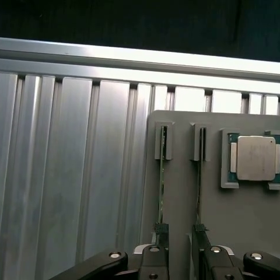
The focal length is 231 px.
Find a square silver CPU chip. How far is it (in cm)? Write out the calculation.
Position in the image: (254, 157)
Edge pixels: (256, 136), (256, 180)
Apparent size = 180 − 136 = 44 px
Actual size ≈ 4.3 cm
Distance from the camera = focal length × actual size ÷ apparent size = 231 × 4.3 ÷ 44 = 22.6 cm
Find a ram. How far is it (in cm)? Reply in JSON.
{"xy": [162, 192], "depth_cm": 21.7}
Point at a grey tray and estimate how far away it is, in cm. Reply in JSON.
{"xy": [246, 227], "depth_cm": 23.1}
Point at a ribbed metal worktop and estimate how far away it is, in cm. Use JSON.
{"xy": [70, 175], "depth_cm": 23.7}
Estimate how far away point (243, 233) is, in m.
0.231
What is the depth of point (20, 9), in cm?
109.1
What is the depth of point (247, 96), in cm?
24.8
